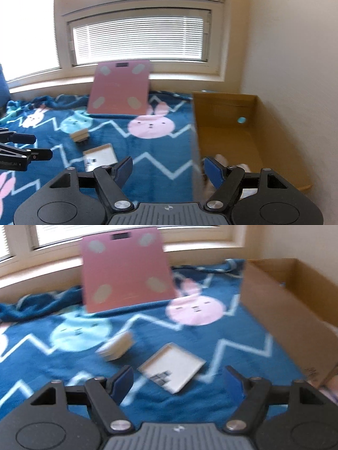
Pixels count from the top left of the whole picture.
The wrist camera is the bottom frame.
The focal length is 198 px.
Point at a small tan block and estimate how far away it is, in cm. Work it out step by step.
Position in the image: (116, 349)
Edge pixels: (110, 338), (123, 354)
Span in pixels = √((123 - 110)² + (354 - 338)²) = 21 px
True span ≈ 3.7 cm
Distance = focal length · true span / span in pixels = 198 · 3.7 / 21 = 34.9 cm
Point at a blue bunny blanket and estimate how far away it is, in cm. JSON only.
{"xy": [52, 364], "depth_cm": 34.4}
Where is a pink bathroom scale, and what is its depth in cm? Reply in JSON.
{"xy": [126, 269], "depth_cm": 53.5}
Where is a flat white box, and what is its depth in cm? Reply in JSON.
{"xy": [171, 371], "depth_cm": 35.4}
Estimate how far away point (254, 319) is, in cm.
49.3
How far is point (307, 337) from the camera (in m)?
0.325
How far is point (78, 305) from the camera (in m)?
0.508
